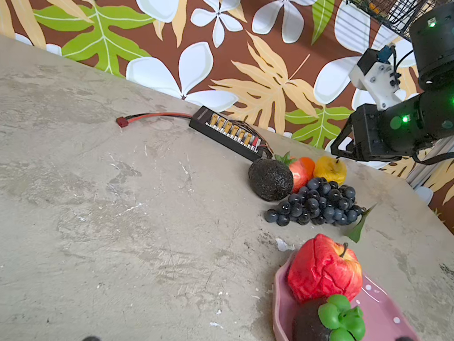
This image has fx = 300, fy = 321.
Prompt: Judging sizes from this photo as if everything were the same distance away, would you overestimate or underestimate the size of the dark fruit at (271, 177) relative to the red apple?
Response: Underestimate.

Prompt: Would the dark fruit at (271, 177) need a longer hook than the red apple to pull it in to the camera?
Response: Yes.

